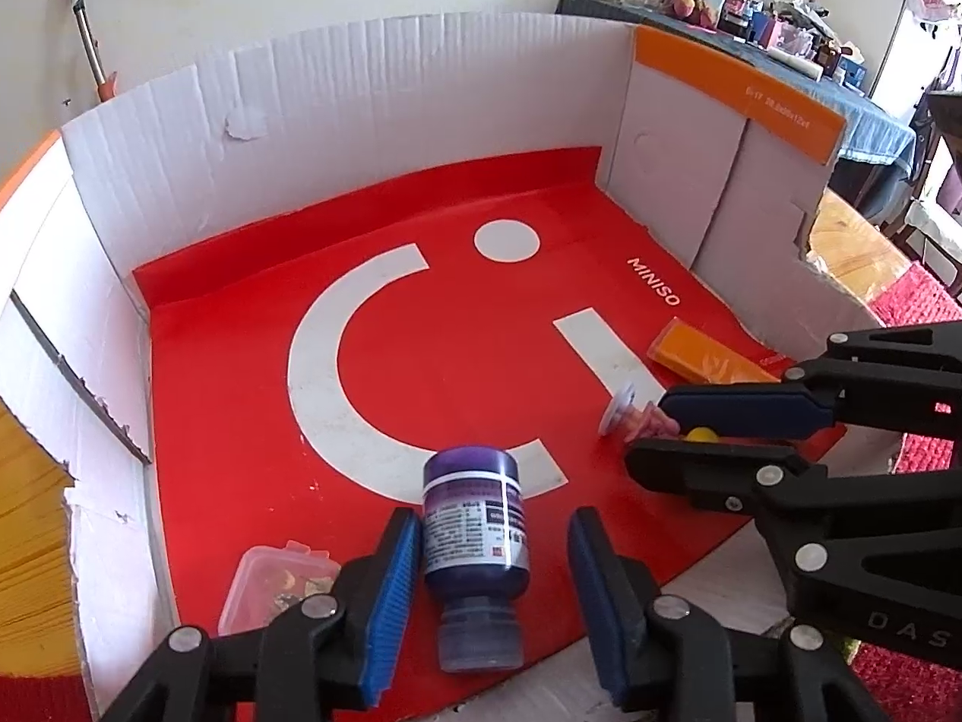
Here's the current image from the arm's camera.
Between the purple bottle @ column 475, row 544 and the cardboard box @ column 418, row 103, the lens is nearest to the purple bottle.
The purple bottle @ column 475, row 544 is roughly 2.6 centimeters across.
